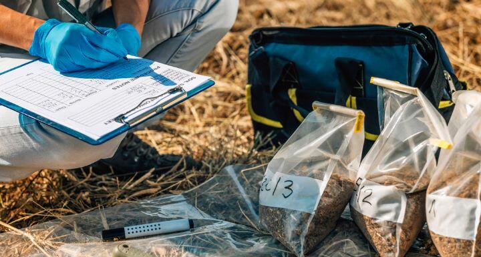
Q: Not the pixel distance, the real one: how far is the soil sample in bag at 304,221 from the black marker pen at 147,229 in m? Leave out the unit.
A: 0.26
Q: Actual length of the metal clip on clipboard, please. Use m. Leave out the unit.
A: 0.11
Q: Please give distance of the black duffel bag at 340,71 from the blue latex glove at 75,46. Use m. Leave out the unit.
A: 0.49
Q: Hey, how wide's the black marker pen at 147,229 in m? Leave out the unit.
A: 0.02
